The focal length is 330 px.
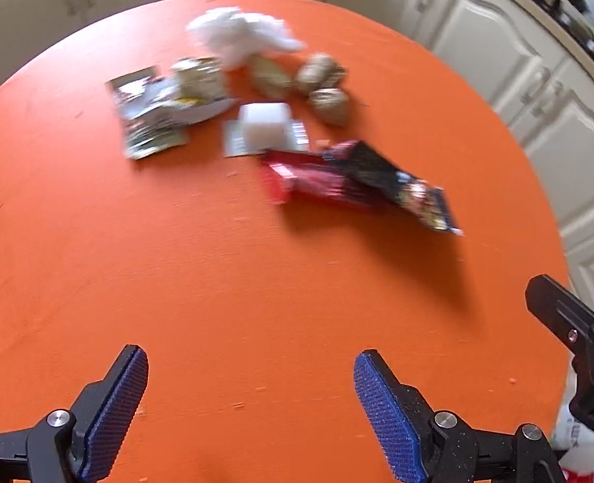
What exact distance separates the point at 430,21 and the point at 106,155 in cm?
100.4

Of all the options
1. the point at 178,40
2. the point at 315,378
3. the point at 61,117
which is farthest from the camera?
the point at 178,40

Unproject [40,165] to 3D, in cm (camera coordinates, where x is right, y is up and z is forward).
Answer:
(-21.3, 7.0, 20.7)

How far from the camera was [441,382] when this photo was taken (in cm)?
20.1

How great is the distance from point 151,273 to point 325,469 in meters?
0.168

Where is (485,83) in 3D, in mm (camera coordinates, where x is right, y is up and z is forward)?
(569, 465, 759)

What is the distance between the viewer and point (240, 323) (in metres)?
0.193

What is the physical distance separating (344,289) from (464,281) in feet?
0.347

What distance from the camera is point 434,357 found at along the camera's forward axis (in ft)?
0.683

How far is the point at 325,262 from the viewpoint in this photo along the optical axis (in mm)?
221

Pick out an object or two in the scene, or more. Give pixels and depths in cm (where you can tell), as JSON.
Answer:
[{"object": "round orange table", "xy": [196, 319], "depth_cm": 18.8}, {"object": "white tissue wad", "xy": [243, 32]}]

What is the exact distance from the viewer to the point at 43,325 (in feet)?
0.525

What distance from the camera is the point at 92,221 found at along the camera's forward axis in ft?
0.645

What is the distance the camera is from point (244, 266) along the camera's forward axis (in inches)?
8.21

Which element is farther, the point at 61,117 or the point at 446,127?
the point at 446,127

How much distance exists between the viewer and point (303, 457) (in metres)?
0.166

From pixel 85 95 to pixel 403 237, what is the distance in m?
0.314

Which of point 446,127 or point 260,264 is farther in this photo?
point 446,127
